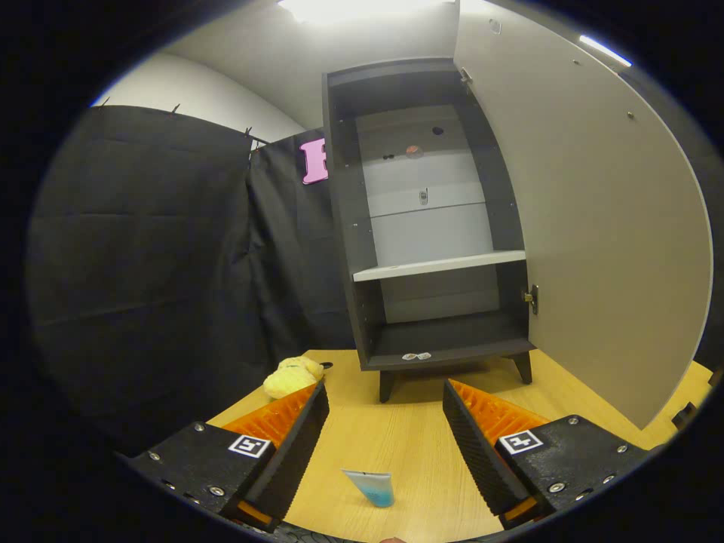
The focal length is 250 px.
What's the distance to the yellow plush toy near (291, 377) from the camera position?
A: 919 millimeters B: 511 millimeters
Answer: B: 511 millimeters
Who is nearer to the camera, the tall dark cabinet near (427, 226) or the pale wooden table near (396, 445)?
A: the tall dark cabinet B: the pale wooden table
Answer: B: the pale wooden table
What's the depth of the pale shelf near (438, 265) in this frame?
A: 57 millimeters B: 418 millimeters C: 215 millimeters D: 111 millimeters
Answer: B: 418 millimeters
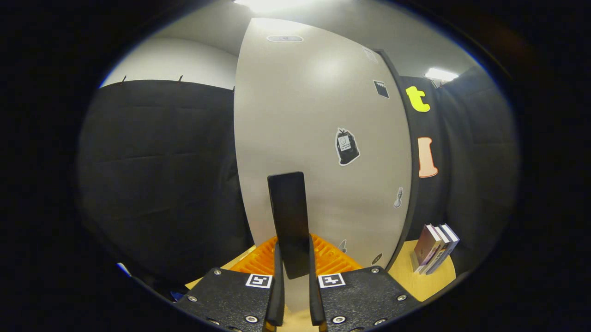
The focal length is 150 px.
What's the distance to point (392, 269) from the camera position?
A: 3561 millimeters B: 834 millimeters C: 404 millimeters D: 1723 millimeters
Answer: C: 404 millimeters
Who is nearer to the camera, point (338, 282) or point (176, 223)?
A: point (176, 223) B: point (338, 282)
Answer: B: point (338, 282)
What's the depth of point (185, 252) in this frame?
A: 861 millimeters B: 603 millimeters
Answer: B: 603 millimeters
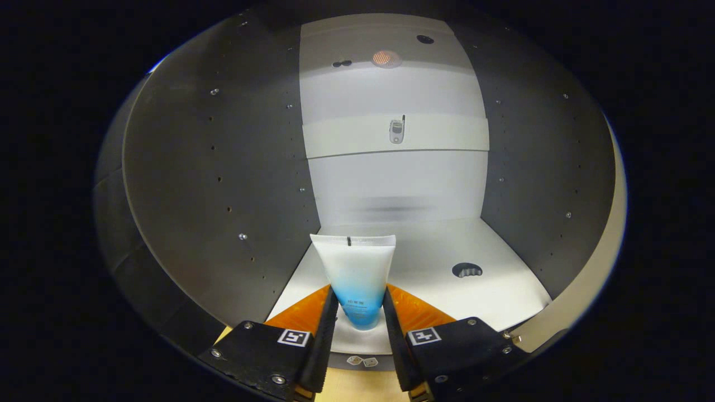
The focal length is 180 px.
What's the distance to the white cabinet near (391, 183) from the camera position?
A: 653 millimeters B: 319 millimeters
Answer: B: 319 millimeters
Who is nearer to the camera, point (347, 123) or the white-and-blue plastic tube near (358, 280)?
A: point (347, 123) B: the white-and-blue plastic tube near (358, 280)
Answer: B: the white-and-blue plastic tube near (358, 280)
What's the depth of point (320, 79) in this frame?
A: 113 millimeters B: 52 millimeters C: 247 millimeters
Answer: C: 247 millimeters
